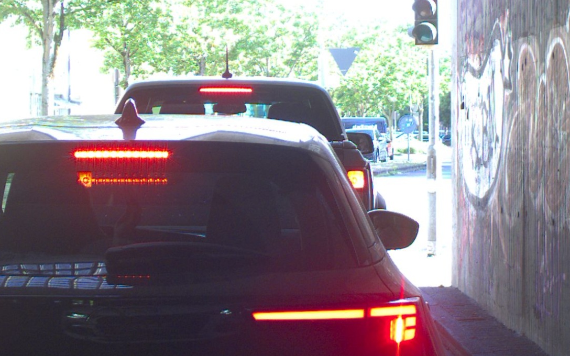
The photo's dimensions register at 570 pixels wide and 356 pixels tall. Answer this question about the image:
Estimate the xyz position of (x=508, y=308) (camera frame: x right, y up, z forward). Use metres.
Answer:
(1.66, -0.96, 13.32)

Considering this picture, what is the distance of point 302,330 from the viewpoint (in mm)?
4306

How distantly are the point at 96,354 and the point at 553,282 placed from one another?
292 inches

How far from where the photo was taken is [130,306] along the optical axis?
4443mm

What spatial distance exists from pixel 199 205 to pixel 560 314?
6.71 m

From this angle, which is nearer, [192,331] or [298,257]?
[192,331]

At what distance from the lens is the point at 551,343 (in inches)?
449

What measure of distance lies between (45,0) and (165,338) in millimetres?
60574

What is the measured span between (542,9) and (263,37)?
66627 millimetres

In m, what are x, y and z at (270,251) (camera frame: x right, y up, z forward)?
(-0.04, -0.18, 4.56)

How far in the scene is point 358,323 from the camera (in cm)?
436

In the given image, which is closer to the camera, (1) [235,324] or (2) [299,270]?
(1) [235,324]

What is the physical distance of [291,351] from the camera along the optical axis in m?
4.28

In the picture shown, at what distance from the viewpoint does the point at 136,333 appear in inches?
168

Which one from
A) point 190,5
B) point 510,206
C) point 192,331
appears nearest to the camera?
point 192,331

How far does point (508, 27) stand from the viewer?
44.0 ft

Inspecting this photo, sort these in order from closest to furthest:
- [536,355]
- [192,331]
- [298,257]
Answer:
1. [192,331]
2. [298,257]
3. [536,355]

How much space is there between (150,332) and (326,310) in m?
0.48

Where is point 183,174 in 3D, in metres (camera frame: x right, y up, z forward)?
(-0.27, 0.01, 4.70)

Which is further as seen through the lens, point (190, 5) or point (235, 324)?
point (190, 5)

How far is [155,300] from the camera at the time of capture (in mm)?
4402

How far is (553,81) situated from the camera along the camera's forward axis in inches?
447

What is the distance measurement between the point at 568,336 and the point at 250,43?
222ft
